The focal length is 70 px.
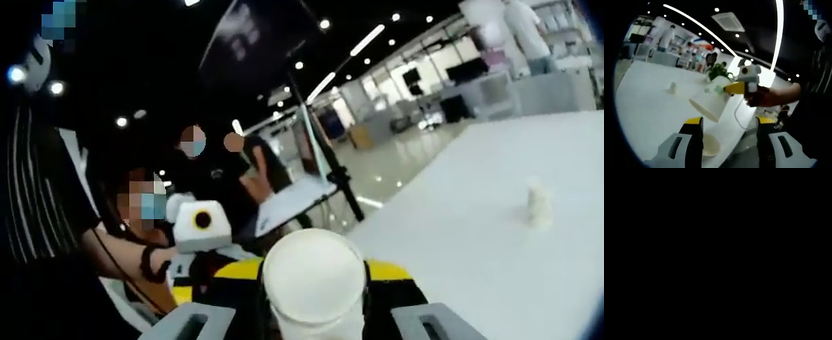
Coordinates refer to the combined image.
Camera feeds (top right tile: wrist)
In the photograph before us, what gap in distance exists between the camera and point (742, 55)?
205.22 inches

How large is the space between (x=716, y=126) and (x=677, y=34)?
527.3 centimetres

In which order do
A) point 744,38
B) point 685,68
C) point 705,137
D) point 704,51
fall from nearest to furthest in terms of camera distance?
point 705,137 < point 685,68 < point 744,38 < point 704,51

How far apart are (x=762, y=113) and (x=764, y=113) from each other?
6.4 cm

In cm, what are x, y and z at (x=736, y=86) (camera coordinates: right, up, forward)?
(1.8, 0.1, 15.3)

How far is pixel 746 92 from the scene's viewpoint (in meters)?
0.17

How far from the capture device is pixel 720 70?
856mm

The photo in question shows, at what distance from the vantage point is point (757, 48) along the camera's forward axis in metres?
3.38

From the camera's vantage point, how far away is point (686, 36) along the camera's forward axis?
11.638ft

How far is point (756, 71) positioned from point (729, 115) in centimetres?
38.5

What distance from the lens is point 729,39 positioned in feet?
12.73

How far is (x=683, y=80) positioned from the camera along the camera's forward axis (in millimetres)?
658

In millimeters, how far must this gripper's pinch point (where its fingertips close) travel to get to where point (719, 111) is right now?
13

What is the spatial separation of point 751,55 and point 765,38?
2.36 m

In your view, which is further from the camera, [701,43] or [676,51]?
[701,43]

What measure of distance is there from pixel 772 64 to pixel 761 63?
153.6 cm

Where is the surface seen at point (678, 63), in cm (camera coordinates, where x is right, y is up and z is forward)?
(-186.7, 85.1, 229.5)

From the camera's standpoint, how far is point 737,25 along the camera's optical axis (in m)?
1.76

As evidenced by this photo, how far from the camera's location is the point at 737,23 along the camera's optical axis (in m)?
1.69

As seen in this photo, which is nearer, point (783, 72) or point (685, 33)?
point (685, 33)

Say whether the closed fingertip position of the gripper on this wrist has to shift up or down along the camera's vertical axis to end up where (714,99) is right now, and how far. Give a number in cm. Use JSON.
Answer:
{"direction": "up", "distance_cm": 2.8}

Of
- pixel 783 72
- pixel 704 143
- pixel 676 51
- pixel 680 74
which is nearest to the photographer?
pixel 704 143

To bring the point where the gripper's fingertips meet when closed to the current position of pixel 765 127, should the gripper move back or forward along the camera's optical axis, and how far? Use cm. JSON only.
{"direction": "back", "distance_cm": 5.5}

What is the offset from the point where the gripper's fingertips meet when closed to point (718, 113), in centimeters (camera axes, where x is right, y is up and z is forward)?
(-1.3, 0.2, 0.0)

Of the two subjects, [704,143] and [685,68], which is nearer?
[704,143]

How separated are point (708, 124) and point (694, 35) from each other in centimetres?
562.6

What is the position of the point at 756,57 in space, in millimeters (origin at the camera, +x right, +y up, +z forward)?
(1986, 1918, 4527)
